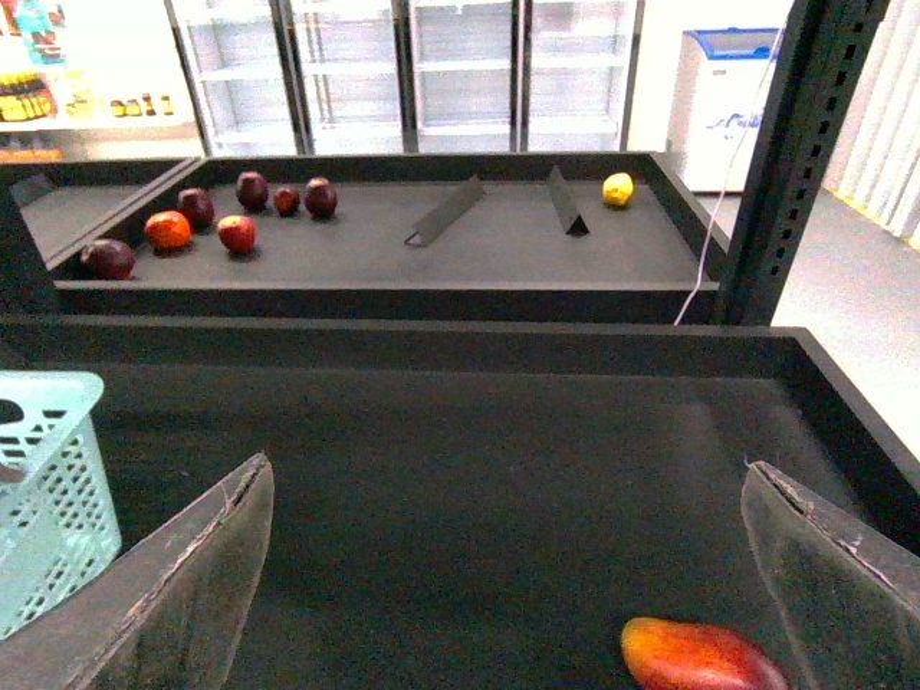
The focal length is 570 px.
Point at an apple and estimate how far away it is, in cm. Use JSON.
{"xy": [250, 183], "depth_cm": 137.9}
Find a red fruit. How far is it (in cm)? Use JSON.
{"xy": [235, 229], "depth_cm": 116.6}
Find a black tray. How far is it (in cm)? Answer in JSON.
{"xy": [499, 489], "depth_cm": 62.8}
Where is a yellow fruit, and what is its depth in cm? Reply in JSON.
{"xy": [618, 186], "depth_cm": 133.8}
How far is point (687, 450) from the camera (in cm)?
66.9
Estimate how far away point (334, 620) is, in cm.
50.3
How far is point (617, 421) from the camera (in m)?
0.712
